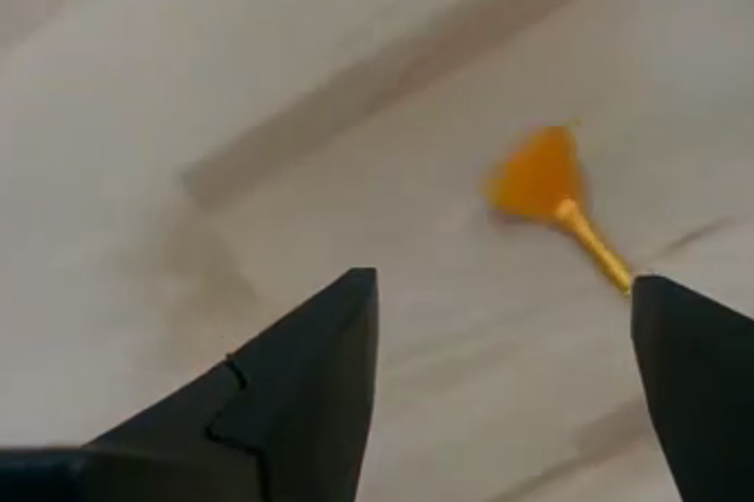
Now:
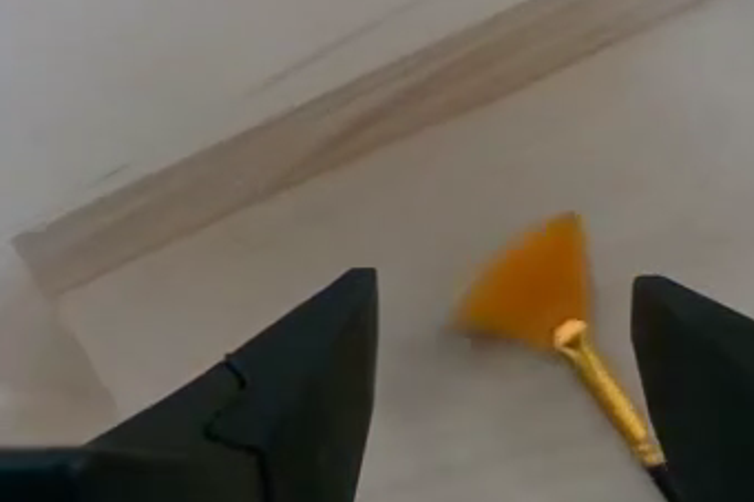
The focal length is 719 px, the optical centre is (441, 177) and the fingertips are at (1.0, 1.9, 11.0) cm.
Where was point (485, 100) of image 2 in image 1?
[494, 45]
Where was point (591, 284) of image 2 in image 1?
[581, 172]
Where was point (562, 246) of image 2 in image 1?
[555, 147]
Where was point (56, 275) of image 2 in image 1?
[210, 196]
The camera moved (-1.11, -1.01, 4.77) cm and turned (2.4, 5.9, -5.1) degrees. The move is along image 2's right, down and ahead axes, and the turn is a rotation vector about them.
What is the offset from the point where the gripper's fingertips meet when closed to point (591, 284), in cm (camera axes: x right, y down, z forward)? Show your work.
In image 1: (581, 172)
Lens distortion: small
Without the rotation = (581, 172) rotated by (-2.4, -5.9, 5.1) degrees = (504, 211)
Shift in x = 504 - 591 = -87 px
Pixels from centre = 504 - 441 = 63 px
Depth = (focal length · move right - pixels from centre · move ahead) / shift = (719 · (-1.11) - 63 · 4.77) / (-87) = (-798.09 - 300.51) / (-87) = -1098.6 / (-87) = 12.6 cm
Right of the camera = (x - centre x) · depth / focal length = (591 - 441) · 12.6 / 719 = 2.6 cm
Down from the camera = (y - centre y) · depth / focal length = (284 - 177) · 12.6 / 719 = 1.9 cm
Offset = (right, down, depth) - fingertips = (2.6, 1.9, 12.6) - (1.0, 1.9, 11.0) = (1.6, 0.0, 1.6) cm
Between the fingers? no
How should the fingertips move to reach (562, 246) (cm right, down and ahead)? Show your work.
In image 1: (555, 147)
Lens distortion: small
Without the rotation = (555, 147) rotated by (-2.4, -5.9, 5.1) degrees = (481, 184)
Shift in x = 481 - 562 = -81 px
Pixels from centre = 481 - 441 = 40 px
Depth = (focal length · move right - pixels from centre · move ahead) / shift = (719 · (-1.11) - 40 · 4.77) / (-81) = (-798.09 - 190.8) / (-81) = -988.89 / (-81) = 12.2 cm
Right of the camera = (x - centre x) · depth / focal length = (562 - 441) · 12.2 / 719 = 2.1 cm
Down from the camera = (y - centre y) · depth / focal length = (246 - 177) · 12.2 / 719 = 1.2 cm
Offset = (right, down, depth) - fingertips = (2.1, 1.2, 12.2) - (1.0, 1.9, 11.0) = (1.1, -0.7, 1.2) cm
Between the fingers? maybe
